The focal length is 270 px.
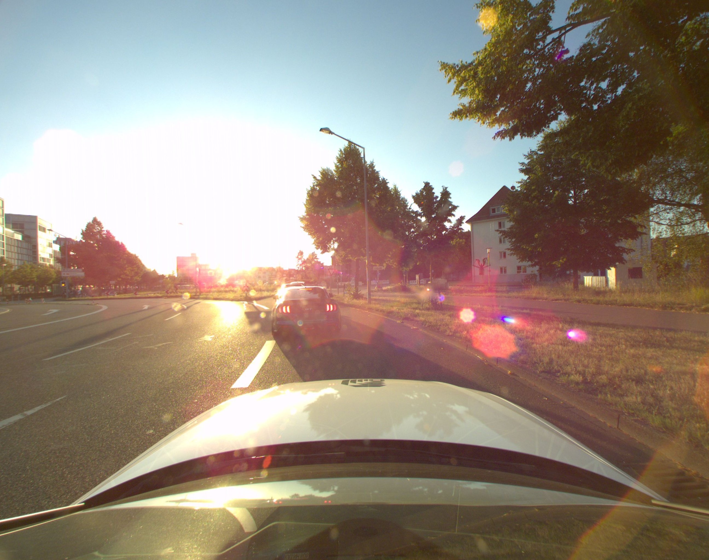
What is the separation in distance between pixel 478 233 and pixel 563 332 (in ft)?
157

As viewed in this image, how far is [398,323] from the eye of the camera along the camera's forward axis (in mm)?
9142

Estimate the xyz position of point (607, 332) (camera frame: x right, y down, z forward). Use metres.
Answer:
(5.68, 1.23, 6.07)

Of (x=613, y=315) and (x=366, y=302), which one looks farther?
(x=366, y=302)

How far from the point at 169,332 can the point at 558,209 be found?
17476 millimetres

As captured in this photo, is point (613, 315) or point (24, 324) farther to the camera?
point (24, 324)

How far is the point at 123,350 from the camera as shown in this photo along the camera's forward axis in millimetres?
5976

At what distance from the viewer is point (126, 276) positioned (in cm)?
6177

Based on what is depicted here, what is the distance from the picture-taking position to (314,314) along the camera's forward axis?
6698 mm

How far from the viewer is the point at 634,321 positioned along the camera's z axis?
752 cm

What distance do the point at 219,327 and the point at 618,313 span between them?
1335 cm

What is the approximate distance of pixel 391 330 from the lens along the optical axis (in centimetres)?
774

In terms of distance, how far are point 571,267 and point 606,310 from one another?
19.7ft

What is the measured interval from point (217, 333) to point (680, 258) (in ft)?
72.8

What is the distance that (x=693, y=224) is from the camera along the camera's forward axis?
13.3 m

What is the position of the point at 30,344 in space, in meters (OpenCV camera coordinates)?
(-8.32, 1.64, 6.72)

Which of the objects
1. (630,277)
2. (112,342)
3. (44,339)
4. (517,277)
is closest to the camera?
(112,342)

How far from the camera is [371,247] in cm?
1900

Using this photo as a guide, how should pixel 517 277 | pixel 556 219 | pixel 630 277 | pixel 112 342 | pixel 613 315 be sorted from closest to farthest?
pixel 112 342 < pixel 613 315 < pixel 556 219 < pixel 630 277 < pixel 517 277

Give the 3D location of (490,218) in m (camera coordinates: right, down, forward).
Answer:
(23.68, -10.71, 47.89)

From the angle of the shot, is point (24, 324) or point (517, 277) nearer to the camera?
point (24, 324)

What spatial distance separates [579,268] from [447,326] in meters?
12.3

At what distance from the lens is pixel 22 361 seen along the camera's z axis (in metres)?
5.24
